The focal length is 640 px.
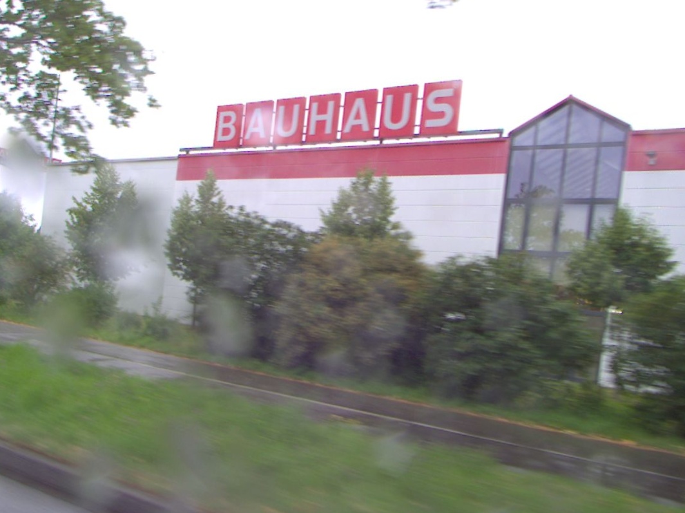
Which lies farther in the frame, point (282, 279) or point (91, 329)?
point (91, 329)

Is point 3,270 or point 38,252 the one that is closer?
point 38,252

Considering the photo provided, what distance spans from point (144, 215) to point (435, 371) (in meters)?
27.4

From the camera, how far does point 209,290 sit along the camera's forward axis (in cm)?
1529

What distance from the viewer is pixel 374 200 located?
931 inches

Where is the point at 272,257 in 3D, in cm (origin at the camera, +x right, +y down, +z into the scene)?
(-167, 3, 1511)

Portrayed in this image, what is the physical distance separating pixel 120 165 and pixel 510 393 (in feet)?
103

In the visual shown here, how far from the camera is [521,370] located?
11696 mm

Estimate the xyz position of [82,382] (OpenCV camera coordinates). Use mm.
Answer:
(-3441, 1590, 8056)

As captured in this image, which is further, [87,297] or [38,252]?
[38,252]

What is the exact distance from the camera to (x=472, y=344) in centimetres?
1214

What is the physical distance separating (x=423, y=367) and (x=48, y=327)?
11.3m

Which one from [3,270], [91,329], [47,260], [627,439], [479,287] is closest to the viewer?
[627,439]

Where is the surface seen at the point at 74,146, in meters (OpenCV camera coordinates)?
(-5.81, -2.29, 13.60)

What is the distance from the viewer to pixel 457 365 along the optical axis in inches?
462

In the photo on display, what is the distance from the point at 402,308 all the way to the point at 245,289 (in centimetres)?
394

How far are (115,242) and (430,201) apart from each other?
1508 centimetres

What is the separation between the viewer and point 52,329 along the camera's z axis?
17.4m

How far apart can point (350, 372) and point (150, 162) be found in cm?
2684

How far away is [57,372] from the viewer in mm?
8668

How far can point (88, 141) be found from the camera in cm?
1380

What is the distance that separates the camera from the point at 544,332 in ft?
40.0

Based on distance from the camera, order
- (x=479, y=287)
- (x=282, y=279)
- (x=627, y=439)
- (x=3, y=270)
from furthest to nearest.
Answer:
(x=3, y=270), (x=282, y=279), (x=479, y=287), (x=627, y=439)
